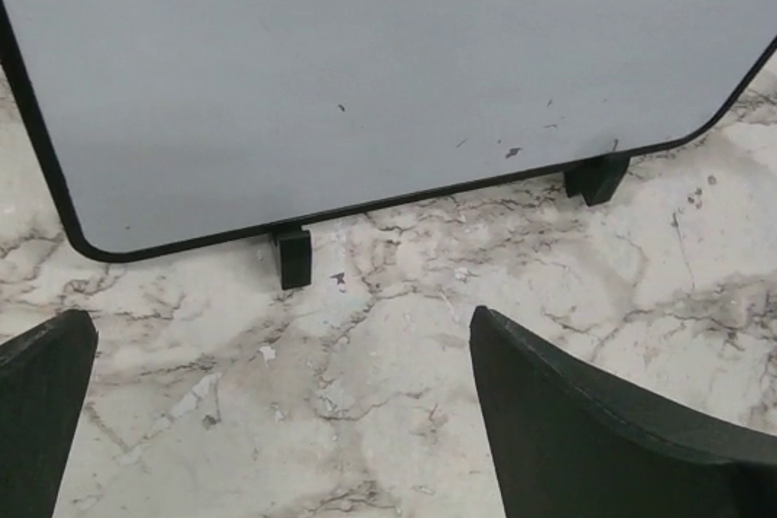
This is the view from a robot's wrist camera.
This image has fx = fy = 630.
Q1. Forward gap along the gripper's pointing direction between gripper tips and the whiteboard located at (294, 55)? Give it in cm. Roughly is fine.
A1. 9 cm

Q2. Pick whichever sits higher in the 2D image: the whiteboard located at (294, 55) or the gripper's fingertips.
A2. the whiteboard located at (294, 55)

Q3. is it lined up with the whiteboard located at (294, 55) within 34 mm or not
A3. yes

